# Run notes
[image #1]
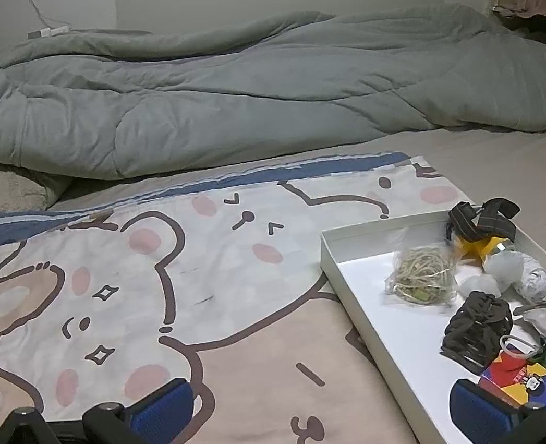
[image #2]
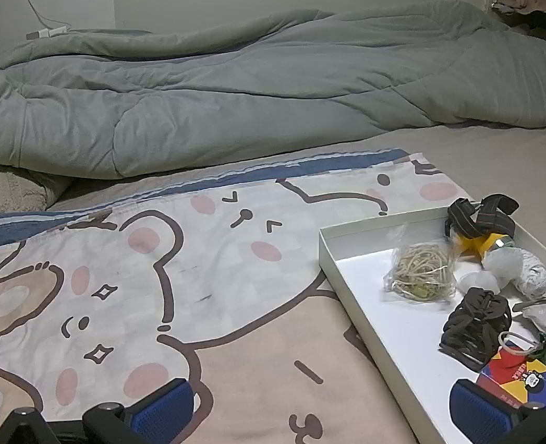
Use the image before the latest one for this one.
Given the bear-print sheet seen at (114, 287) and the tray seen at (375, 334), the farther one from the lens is the bear-print sheet.
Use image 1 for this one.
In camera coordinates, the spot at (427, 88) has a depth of 86.2 centimeters.
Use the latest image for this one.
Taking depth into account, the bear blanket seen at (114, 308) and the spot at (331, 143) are 55.8 centimeters apart.
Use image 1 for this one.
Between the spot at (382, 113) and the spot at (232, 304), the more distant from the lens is the spot at (382, 113).
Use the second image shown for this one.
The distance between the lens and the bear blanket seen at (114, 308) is 43.6 centimeters.
